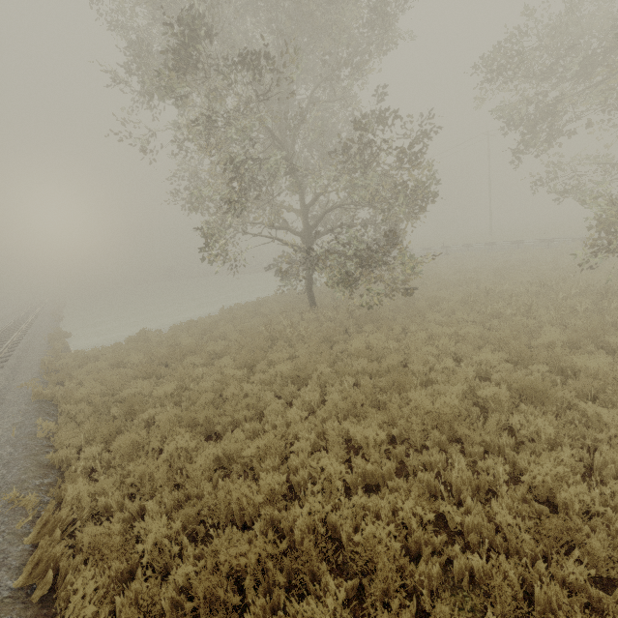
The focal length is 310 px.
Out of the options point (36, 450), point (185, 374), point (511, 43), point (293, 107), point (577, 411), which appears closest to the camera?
point (577, 411)

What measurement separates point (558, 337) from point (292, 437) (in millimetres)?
7288

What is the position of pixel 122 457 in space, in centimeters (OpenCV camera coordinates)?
(-377, 301, 625)

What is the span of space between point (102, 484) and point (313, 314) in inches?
397

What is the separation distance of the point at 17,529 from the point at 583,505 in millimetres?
8082

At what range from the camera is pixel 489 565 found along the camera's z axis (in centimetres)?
341

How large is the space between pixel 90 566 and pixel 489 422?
617cm

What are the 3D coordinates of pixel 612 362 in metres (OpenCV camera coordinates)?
(6.99, 1.23, 7.12)

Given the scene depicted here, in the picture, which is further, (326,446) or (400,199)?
(400,199)

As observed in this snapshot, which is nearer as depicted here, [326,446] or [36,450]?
[326,446]

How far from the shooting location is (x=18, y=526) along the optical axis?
4.77 meters

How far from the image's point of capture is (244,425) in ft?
22.8

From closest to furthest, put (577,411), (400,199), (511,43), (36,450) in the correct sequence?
(577,411), (36,450), (400,199), (511,43)

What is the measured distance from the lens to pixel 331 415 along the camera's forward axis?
6826mm

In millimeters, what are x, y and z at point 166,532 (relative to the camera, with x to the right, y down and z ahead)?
(-1932, 3036, 4209)

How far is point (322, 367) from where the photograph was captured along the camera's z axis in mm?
8564

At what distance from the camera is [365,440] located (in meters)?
5.47

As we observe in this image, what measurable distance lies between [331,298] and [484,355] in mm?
11716

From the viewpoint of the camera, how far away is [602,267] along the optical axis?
48.1 feet

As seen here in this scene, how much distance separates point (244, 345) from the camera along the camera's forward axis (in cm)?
1229

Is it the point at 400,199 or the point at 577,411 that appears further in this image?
the point at 400,199

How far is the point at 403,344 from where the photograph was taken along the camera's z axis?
9950 millimetres
